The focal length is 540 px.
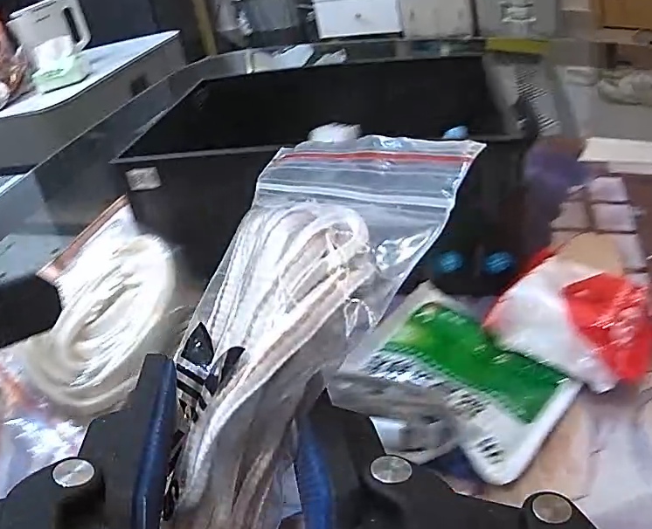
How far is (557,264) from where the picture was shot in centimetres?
20.5

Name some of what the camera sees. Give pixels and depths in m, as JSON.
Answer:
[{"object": "red-and-white packet", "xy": [588, 318], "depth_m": 0.170}, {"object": "green-and-white packet", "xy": [466, 370], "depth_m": 0.187}]

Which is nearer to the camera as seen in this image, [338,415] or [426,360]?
[338,415]

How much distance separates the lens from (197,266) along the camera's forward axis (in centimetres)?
25.3

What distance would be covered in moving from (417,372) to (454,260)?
5.9 cm

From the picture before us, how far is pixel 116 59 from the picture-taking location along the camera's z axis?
1.271 m

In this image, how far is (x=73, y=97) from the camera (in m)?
1.064

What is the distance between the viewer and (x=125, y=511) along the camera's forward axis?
0.071m

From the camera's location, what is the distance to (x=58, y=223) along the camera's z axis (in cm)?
36.3

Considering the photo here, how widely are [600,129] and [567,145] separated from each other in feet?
0.161

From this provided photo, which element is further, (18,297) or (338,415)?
(18,297)

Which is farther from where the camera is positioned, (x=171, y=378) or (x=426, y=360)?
(x=426, y=360)

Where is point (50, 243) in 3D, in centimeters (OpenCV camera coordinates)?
(-19.0, -1.3, 33.8)

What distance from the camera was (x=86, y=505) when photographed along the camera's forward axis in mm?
70

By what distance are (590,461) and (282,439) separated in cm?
11.9

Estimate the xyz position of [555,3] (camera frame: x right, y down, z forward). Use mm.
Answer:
(910, -951, 1729)

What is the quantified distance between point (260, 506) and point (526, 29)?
6.908 ft

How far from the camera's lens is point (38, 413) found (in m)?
0.202
